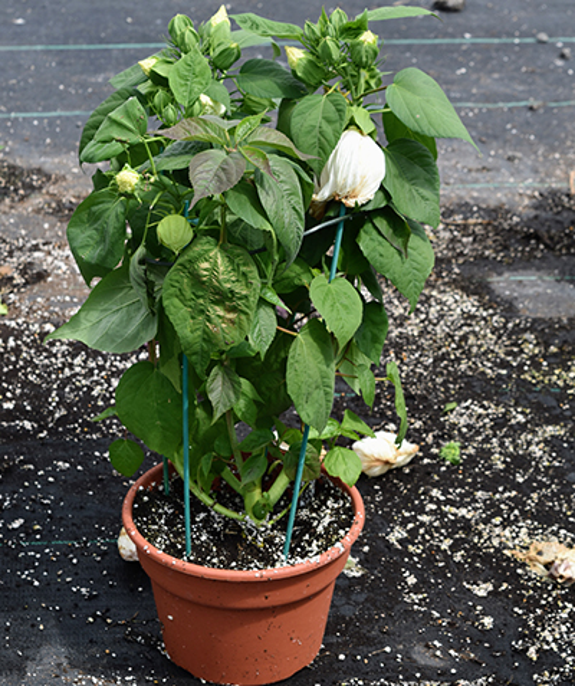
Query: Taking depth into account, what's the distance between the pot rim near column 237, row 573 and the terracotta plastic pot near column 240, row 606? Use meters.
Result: 0.05 meters.
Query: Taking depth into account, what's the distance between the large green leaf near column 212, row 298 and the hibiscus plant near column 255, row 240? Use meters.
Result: 0.09 meters.
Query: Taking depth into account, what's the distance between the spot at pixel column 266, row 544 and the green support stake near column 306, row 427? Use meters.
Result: 0.18 meters.
